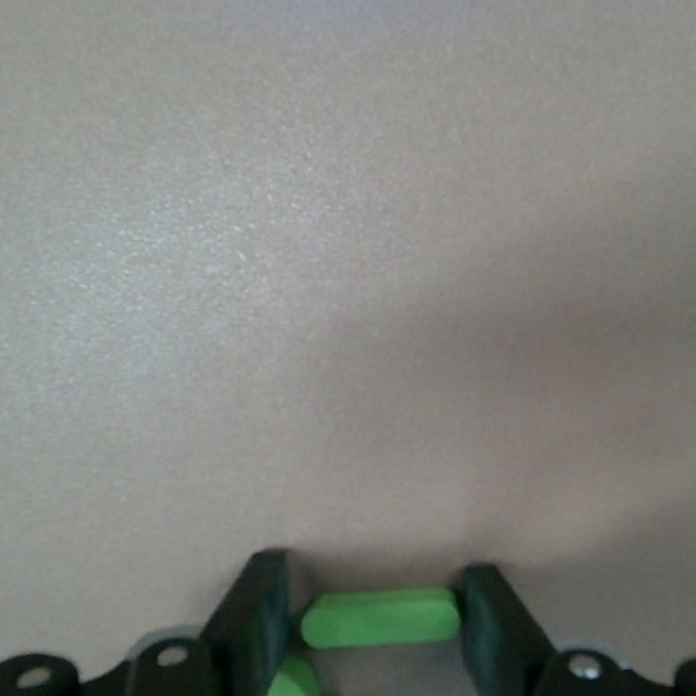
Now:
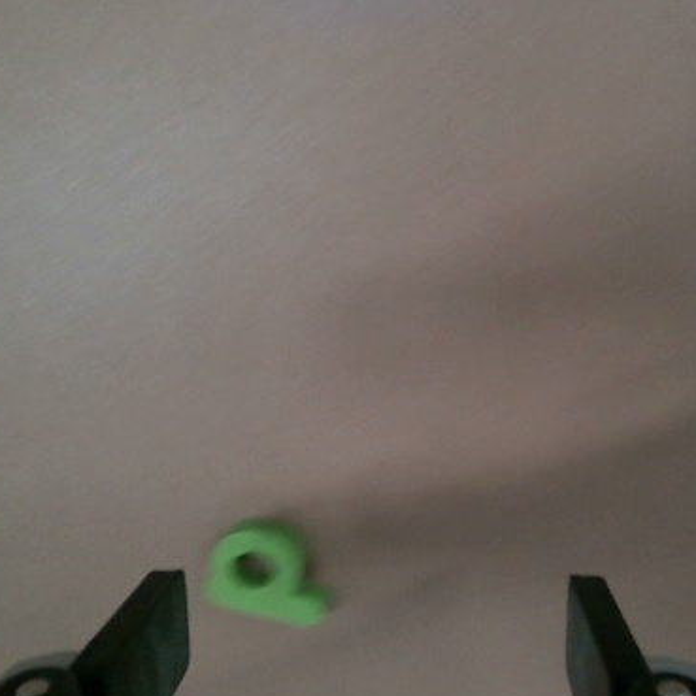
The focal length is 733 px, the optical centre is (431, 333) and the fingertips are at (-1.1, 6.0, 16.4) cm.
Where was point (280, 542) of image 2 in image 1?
[284, 681]
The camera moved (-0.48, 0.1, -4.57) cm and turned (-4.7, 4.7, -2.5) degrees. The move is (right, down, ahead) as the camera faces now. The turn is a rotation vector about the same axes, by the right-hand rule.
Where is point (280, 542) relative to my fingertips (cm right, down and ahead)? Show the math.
In image 1: (284, 681)
Lens distortion: small
With the camera's turn undone = (284, 681) rotated by (4.7, -4.7, 2.5) degrees = (213, 608)
Parallax in x = 213 - 280 = -67 px
Pixels from centre = 213 - 431 = -218 px
Depth = (focal length × move right - pixels from centre × move ahead) / parallax = (733 × (-0.48) - (-218) × (-4.57)) / (-67) = (-351.84 - 996.26) / (-67) = -1348.1 / (-67) = 20.1 cm
Right of the camera = (x - centre x) × depth / focal length = (280 - 431) × 20.1 / 733 = -4.1 cm
Down from the camera = (y - centre y) × depth / focal length = (542 - 333) × 20.1 / 733 = 5.7 cm
Offset = (right, down, depth) - fingertips = (-4.1, 5.7, 20.1) - (-1.1, 6.0, 16.4) = (-3.0, -0.3, 3.7) cm
Would closing now pinch that exact spot? no
